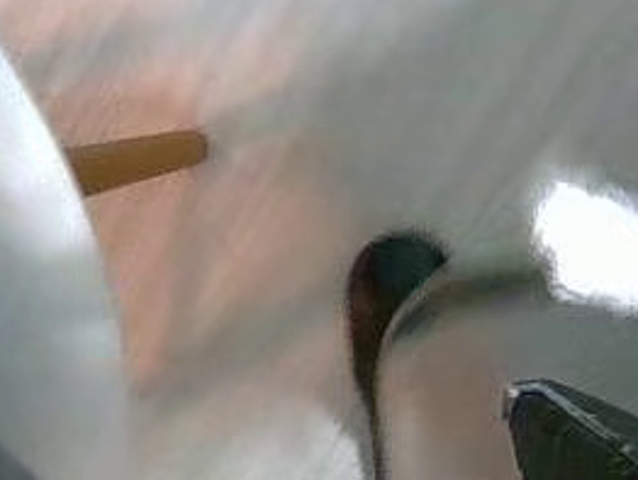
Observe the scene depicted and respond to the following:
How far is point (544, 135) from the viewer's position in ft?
1.943

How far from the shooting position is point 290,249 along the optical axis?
23.44 inches

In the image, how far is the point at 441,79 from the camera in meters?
0.587

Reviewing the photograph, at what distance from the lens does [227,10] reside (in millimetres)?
580

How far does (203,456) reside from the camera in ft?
2.006

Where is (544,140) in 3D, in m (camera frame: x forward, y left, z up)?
(0.593, -0.123, 0.055)

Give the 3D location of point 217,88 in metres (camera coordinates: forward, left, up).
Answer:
(0.584, 0.060, 0.088)

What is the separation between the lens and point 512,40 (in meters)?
0.586

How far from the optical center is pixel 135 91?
0.584 meters

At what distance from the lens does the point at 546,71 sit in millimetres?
588

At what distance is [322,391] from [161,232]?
13.7 centimetres

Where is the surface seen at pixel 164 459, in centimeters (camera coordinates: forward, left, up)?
(61.1, 9.7, -13.8)

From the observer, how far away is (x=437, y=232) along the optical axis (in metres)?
0.600

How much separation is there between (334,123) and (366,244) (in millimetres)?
74
